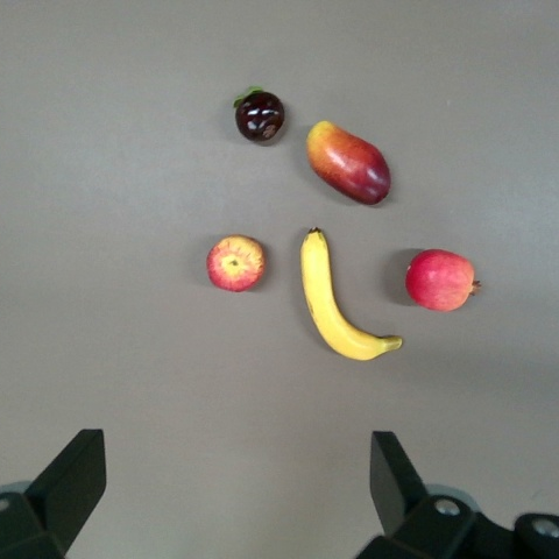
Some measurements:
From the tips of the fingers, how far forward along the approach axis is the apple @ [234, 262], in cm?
39.0 centimetres

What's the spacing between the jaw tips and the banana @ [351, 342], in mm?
430 millimetres

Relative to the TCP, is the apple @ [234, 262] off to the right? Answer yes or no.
no

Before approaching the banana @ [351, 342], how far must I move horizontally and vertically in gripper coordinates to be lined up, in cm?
right: 11.9 centimetres / down: 4.9 centimetres

